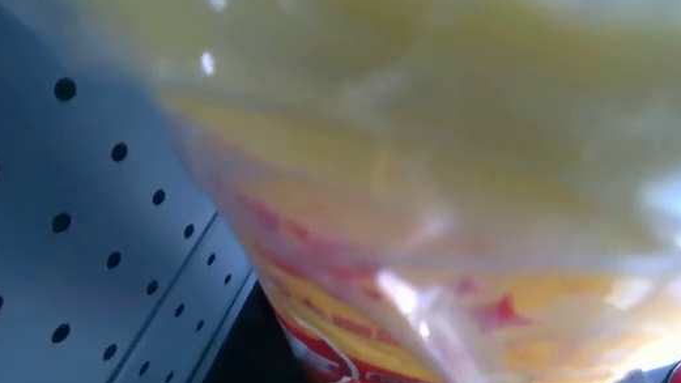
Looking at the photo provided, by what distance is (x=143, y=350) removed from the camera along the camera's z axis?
0.161 metres

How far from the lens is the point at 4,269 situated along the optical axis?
107 mm

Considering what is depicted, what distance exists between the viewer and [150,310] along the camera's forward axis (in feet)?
0.528

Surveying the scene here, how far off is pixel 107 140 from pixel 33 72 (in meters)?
0.026

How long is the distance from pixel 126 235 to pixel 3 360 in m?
0.045

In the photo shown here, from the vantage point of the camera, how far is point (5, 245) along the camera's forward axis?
106 millimetres

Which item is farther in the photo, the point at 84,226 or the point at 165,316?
the point at 165,316

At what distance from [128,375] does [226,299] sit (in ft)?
0.200

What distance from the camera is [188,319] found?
0.186 meters

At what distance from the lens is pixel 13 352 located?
0.113m

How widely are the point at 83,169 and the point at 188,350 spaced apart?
0.100m

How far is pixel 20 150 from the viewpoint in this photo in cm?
10.6

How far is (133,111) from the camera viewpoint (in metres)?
0.129

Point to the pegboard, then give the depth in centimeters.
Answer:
(56, 234), 11.9 centimeters

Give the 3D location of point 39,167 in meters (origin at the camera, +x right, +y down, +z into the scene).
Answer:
(-0.073, -0.006, 0.111)

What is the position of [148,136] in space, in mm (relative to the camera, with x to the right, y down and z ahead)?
(-59, -17, 139)

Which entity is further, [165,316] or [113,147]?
[165,316]
